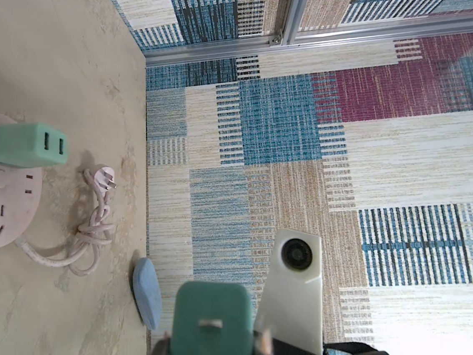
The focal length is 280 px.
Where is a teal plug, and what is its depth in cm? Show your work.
Location: (17, 145)
Opposite edges: (23, 123), (24, 167)
Apparent size = sqrt((24 - 23)^2 + (167 - 123)^2) = 44 px
True size: about 3.2 cm
Depth = focal length * true size / apparent size = 280 * 3.2 / 44 = 20.4 cm
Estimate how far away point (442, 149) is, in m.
0.648
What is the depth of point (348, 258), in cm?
62.7
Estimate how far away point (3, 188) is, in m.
0.223
